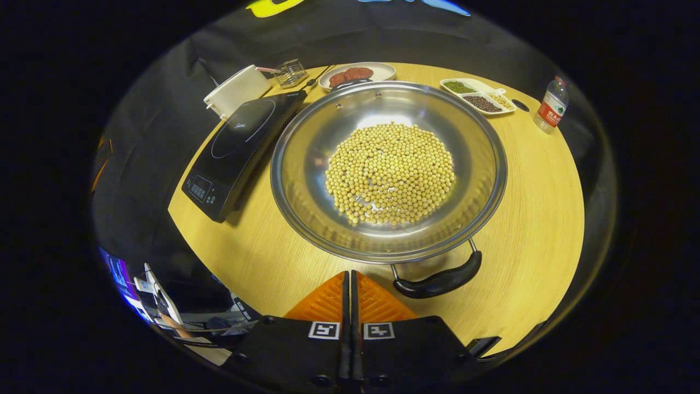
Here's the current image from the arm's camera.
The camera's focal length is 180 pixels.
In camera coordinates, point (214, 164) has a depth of 26.8 cm.
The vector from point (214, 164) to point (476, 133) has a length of 44.6 cm.
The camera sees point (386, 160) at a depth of 22.4 cm.
